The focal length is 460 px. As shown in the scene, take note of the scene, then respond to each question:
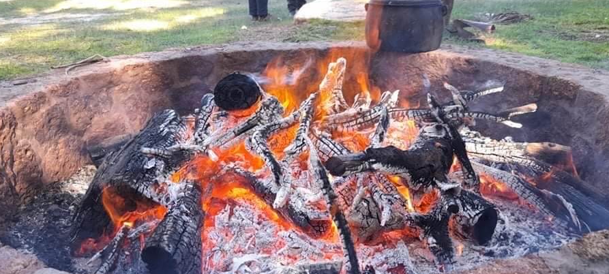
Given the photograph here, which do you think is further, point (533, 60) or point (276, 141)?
point (533, 60)

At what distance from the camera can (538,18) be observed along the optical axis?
263 inches

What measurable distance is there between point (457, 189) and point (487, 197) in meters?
0.54

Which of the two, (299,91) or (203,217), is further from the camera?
(299,91)

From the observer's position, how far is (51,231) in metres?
2.34

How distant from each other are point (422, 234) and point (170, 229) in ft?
3.70

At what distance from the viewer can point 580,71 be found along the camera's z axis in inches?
116

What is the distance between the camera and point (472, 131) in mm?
3265

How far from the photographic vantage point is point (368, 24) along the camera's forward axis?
137 inches

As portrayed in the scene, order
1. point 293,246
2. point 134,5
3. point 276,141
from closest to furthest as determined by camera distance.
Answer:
1. point 293,246
2. point 276,141
3. point 134,5

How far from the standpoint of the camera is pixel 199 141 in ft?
8.34

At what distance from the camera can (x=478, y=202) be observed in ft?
7.08

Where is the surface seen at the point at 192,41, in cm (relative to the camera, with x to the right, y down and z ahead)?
(-133, -113, 543)

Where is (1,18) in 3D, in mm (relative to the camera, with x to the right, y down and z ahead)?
(-5854, -2296, 8754)

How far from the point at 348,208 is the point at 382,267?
0.31 meters

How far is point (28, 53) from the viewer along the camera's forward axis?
475 centimetres

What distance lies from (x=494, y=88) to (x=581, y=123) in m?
0.61

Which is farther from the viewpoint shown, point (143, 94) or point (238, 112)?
point (143, 94)

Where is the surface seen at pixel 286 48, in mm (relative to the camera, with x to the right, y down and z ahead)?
(-148, -708, 3663)

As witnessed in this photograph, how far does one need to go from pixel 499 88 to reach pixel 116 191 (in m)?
2.32

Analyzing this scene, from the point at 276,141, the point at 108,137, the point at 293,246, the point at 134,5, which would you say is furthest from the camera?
the point at 134,5

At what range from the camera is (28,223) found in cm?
239

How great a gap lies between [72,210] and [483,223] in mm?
2162
